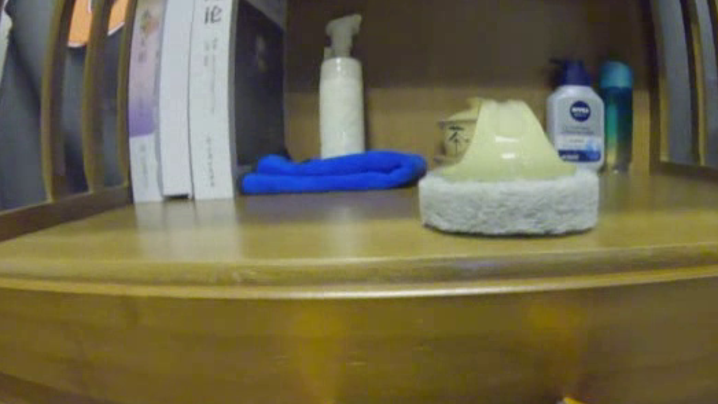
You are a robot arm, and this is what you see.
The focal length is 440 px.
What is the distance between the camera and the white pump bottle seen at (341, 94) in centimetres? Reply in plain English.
Measured from the camera, the white pump bottle seen at (341, 94) is 51.5 centimetres away.
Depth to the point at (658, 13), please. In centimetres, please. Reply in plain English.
The depth of the point at (658, 13) is 39.9 centimetres.
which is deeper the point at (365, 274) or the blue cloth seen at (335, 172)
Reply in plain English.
Of the two, the point at (365, 274) and the blue cloth seen at (335, 172), the farther is the blue cloth seen at (335, 172).
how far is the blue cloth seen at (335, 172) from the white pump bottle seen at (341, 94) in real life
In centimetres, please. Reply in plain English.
The white pump bottle seen at (341, 94) and the blue cloth seen at (335, 172) are 14.4 centimetres apart.
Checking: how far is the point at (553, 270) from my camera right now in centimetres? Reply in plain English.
Relative to the camera, the point at (553, 270) sits at a depth of 12.6 centimetres.
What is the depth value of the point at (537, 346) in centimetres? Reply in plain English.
The point at (537, 346) appears at a camera distance of 12.5 centimetres.
